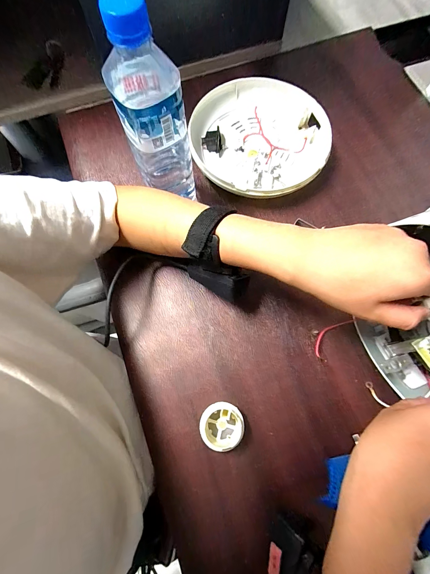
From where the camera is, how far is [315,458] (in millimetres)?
284

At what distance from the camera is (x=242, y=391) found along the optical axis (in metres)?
0.31

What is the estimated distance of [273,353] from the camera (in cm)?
32.2

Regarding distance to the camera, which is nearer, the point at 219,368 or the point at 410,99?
the point at 219,368

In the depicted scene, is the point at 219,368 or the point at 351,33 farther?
the point at 351,33

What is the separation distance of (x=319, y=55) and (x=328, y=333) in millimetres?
505

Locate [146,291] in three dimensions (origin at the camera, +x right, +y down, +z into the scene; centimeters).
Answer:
(-9.1, 0.6, 34.4)

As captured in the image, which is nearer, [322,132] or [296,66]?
[322,132]

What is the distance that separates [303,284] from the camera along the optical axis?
0.691 ft

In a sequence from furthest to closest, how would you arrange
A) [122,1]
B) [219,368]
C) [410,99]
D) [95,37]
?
[410,99] → [95,37] → [219,368] → [122,1]

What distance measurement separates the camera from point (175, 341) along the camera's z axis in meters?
0.33

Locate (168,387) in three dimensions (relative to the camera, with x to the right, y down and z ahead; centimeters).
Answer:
(-5.7, 12.1, 31.0)

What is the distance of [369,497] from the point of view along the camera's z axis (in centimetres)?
19.5

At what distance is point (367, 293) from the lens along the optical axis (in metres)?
0.20

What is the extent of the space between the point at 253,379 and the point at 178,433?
107 millimetres

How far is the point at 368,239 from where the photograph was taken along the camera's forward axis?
0.20m

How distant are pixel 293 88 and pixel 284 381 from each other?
42.9 centimetres

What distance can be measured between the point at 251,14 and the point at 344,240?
508mm

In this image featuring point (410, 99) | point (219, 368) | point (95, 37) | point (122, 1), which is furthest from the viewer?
point (410, 99)

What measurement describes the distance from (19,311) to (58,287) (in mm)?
111

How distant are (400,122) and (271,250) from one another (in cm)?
43.0

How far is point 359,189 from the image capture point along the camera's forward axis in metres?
0.40

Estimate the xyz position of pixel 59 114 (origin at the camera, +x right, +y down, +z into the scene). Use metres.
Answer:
(-0.265, -0.292, 0.435)
